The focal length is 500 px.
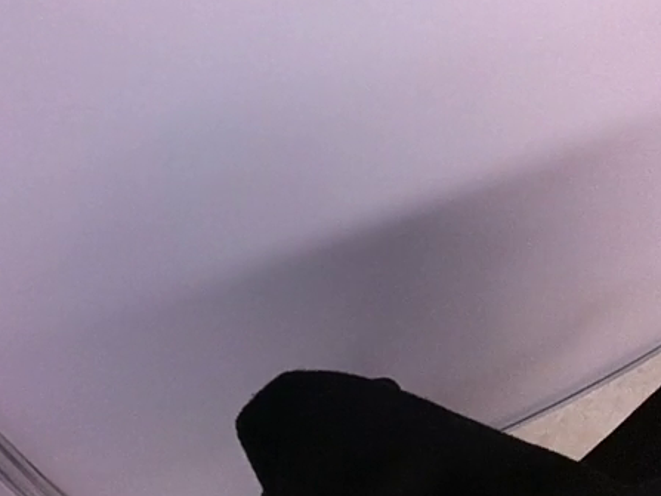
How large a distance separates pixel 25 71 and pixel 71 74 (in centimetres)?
3.7

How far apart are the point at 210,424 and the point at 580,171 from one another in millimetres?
455

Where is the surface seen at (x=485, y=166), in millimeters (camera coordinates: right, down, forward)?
(137, -70, 437)

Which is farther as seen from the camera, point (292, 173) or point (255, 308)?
point (255, 308)

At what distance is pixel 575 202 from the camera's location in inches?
18.80

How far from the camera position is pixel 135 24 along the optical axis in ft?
1.056

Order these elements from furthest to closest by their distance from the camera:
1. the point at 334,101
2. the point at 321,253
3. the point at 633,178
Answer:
1. the point at 633,178
2. the point at 321,253
3. the point at 334,101

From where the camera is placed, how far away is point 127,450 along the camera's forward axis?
51.7cm

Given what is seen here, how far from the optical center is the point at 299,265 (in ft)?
1.458

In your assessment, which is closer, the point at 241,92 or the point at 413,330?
the point at 241,92

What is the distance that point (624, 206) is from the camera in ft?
1.628

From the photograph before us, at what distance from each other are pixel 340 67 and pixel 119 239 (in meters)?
0.223

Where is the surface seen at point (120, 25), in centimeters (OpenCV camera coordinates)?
(-14.6, -15.6, 32.0)

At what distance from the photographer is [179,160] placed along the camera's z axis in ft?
1.239

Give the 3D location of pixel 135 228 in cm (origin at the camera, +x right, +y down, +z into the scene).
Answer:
(-15.7, -1.5, 39.6)

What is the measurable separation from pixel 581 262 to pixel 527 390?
181mm

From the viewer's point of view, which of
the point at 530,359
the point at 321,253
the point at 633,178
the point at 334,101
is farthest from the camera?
the point at 530,359

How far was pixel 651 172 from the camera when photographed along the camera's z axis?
19.05 inches

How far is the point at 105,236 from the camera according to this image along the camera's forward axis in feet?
1.290

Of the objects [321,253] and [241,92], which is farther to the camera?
[321,253]

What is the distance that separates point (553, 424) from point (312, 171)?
0.453 m

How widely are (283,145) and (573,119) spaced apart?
267 millimetres

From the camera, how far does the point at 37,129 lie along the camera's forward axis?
0.339 metres
